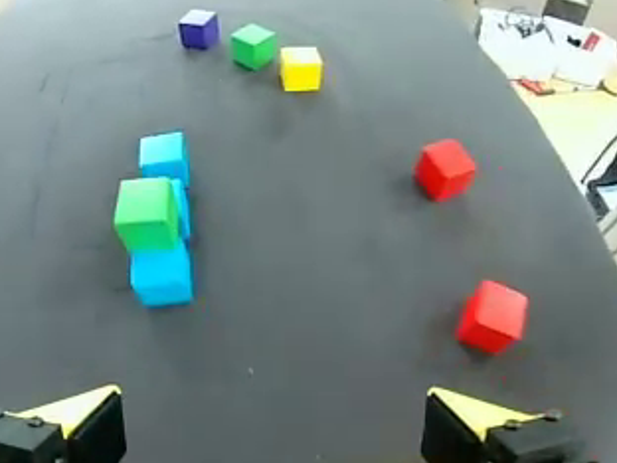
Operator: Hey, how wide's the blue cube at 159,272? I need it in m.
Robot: Roughly 0.034m.
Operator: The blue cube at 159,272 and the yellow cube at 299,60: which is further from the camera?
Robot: The yellow cube.
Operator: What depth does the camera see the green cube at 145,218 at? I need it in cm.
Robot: Roughly 21.2cm.
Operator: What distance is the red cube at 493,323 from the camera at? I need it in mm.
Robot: Roughly 210mm.
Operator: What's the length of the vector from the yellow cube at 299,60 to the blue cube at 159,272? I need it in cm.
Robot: Roughly 22.0cm.
